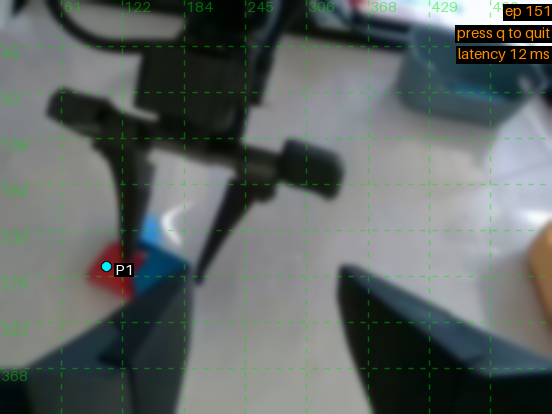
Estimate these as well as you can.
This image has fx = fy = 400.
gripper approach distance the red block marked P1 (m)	0.16
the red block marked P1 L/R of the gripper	left
